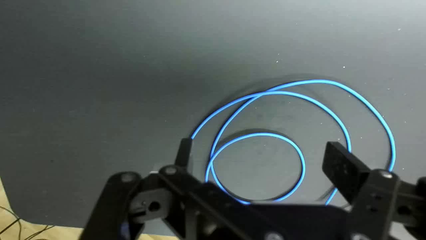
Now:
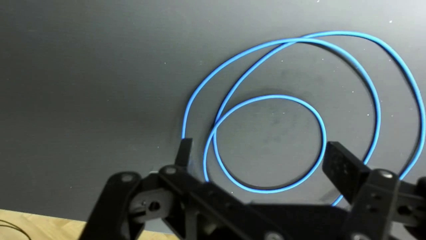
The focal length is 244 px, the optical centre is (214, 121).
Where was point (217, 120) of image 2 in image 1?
[212, 155]
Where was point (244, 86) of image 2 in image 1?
[229, 128]
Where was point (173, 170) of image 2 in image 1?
on the gripper
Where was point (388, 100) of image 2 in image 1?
[355, 130]
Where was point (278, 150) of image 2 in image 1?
[265, 172]
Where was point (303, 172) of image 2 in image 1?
[288, 189]
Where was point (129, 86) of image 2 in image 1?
[143, 136]
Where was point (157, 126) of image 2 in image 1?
[167, 161]
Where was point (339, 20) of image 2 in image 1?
[301, 74]
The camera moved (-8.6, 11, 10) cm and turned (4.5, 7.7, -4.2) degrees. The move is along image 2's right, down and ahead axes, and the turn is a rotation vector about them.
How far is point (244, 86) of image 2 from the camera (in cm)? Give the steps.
In image 1: (229, 128)
Lens distortion: small
Without the rotation = (229, 128) rotated by (-4.5, -7.7, 4.2) degrees = (195, 147)
Disparity in y = 147 - 86 = 61 px
Pixels from centre = 147 - 121 = 26 px
Depth = (focal length * move down - pixels from centre * move ahead) / disparity = (244 * 11 - 26 * 10) / 61 = (2684 - 260) / 61 = 2424 / 61 = 39.7 cm
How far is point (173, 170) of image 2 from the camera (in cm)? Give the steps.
In image 1: it moves with the camera, so can't triangulate
Depth: about 11.4 cm
